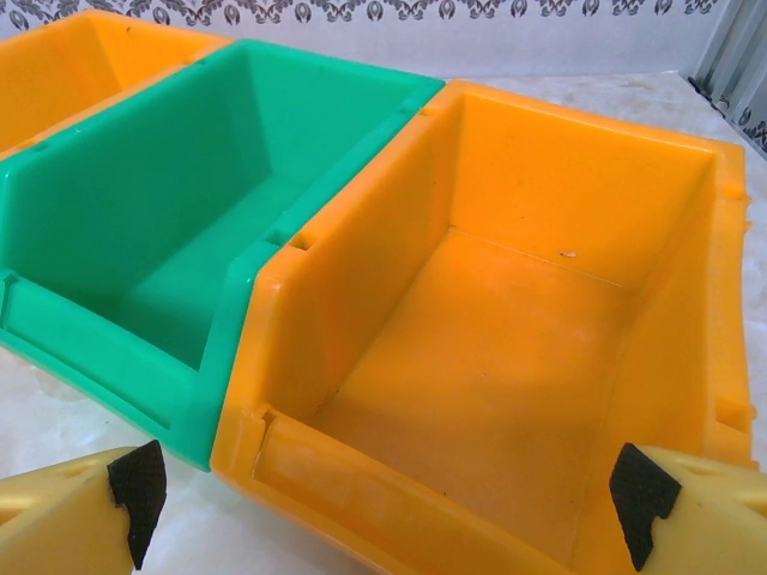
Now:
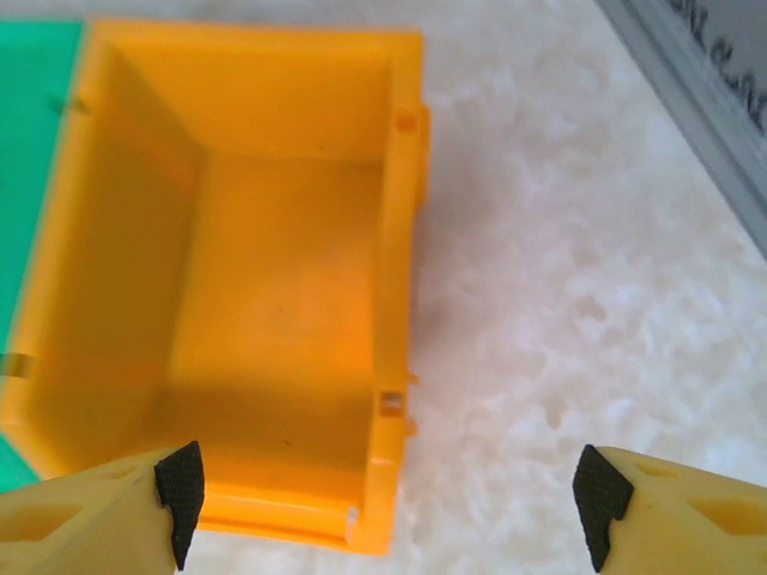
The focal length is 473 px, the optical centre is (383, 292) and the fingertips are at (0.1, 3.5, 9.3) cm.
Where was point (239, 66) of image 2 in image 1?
[555, 139]
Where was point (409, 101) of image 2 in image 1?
[736, 185]
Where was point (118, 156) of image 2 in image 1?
[427, 163]
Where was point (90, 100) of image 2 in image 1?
[438, 112]
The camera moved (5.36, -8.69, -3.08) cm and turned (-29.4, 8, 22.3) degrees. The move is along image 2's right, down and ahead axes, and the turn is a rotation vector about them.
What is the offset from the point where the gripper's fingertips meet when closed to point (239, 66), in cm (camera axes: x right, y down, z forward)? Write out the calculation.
Same point in image 1: (555, 139)
Lens distortion: small
Corrected for the turn = (555, 139) rotated by (29.4, -8, -22.3) degrees = (384, -274)
Parallax in y = -274 - 66 = -340 px
Pixels from centre = -274 - 292 = -566 px
Depth = (focal length * move down - pixels from centre * move ahead) / parallax = (473 * (-8.69) - (-566) * (-3.08)) / (-340) = (-4110.37 - 1743.28) / (-340) = -5853.65 / (-340) = 17.2 cm
Right of the camera = (x - centre x) * depth / focal length = (239 - 383) * 17.2 / 473 = -5.2 cm
Down from the camera = (y - centre y) * depth / focal length = (66 - 292) * 17.2 / 473 = -8.2 cm
From the fingertips = (right, down, depth) - fingertips = (-5.2, -8.2, 17.2) - (0.1, 3.5, 9.3) = (-5.3, -11.7, 7.9) cm
Would the fingertips close on that exact spot? no
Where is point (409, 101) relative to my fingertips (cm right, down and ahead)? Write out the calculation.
Same point in image 1: (736, 185)
Lens distortion: small
Corrected for the turn = (736, 185) rotated by (29.4, -8, -22.3) degrees = (618, -274)
Parallax in y = -274 - 101 = -375 px
Pixels from centre = -274 - 292 = -566 px
Depth = (focal length * move down - pixels from centre * move ahead) / parallax = (473 * (-8.69) - (-566) * (-3.08)) / (-375) = (-4110.37 - 1743.28) / (-375) = -5853.65 / (-375) = 15.6 cm
Right of the camera = (x - centre x) * depth / focal length = (409 - 383) * 15.6 / 473 = 0.9 cm
Down from the camera = (y - centre y) * depth / focal length = (101 - 292) * 15.6 / 473 = -6.3 cm
From the fingertips = (right, down, depth) - fingertips = (0.9, -6.3, 15.6) - (0.1, 3.5, 9.3) = (0.8, -9.8, 6.3) cm
Would the fingertips close on that exact spot? no
